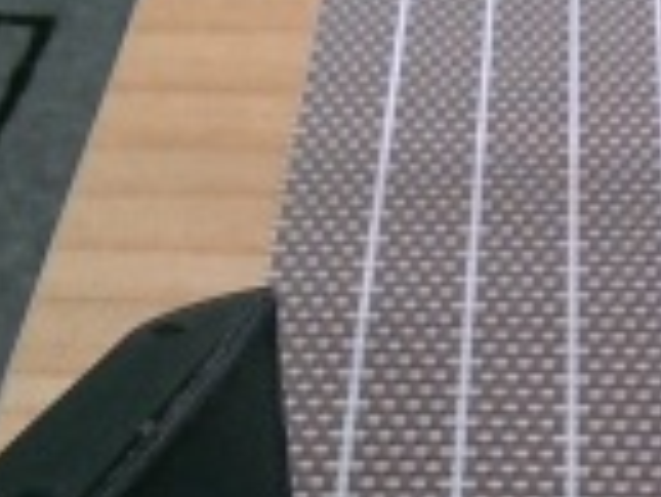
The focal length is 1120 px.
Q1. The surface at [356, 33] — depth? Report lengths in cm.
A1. Approx. 16.8 cm

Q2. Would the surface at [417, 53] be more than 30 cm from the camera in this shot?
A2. No

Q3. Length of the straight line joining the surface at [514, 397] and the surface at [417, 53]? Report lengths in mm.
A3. Approx. 58 mm

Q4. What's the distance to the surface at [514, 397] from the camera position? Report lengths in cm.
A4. Approx. 13.0 cm

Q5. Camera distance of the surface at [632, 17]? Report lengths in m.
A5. Approx. 0.163 m

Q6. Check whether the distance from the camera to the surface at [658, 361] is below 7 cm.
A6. No

